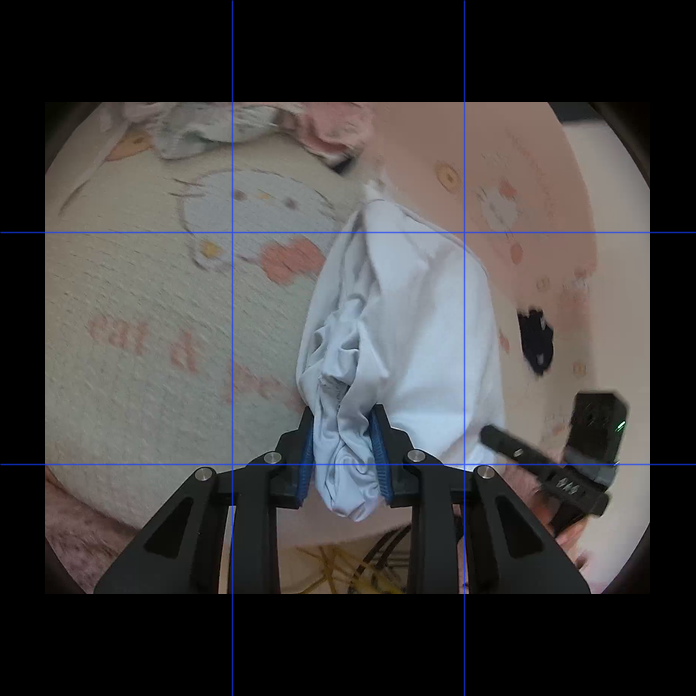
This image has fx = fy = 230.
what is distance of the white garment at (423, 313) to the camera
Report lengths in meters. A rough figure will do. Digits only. 0.14
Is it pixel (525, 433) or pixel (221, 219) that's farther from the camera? pixel (525, 433)
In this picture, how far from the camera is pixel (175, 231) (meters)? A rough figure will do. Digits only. 0.10
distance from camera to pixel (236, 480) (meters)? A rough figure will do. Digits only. 0.07
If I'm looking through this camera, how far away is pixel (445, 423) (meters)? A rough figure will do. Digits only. 0.13
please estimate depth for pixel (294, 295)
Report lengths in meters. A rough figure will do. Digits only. 0.14
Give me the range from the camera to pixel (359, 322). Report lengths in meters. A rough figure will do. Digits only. 0.12
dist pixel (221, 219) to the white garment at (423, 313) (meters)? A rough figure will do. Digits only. 0.14
